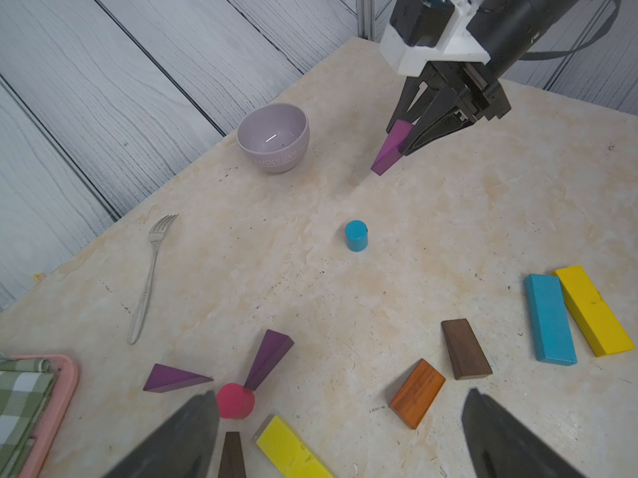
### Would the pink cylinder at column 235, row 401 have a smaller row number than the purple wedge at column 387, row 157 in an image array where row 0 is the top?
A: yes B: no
B

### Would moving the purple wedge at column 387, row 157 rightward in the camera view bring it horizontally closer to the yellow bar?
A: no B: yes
A

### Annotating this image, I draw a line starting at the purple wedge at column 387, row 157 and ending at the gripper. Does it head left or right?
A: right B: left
B

